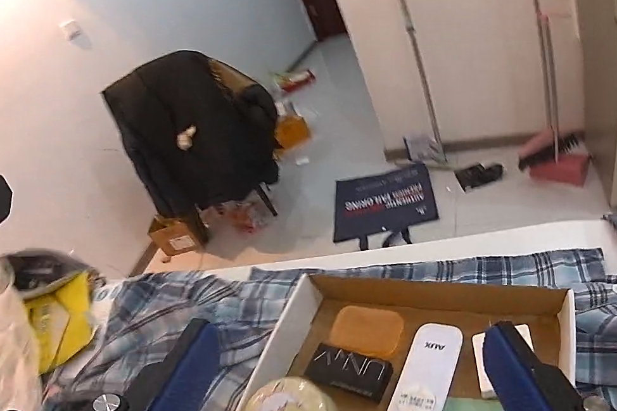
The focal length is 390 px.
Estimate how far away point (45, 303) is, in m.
0.479
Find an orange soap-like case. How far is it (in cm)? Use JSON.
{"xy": [367, 330], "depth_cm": 32.2}
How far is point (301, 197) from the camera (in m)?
1.896
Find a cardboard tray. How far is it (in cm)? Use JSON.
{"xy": [439, 291], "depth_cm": 31.5}
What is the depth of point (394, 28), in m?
1.415
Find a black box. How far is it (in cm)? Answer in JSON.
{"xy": [348, 370], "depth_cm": 30.1}
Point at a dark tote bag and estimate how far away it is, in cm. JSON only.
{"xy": [386, 197], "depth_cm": 166.7}
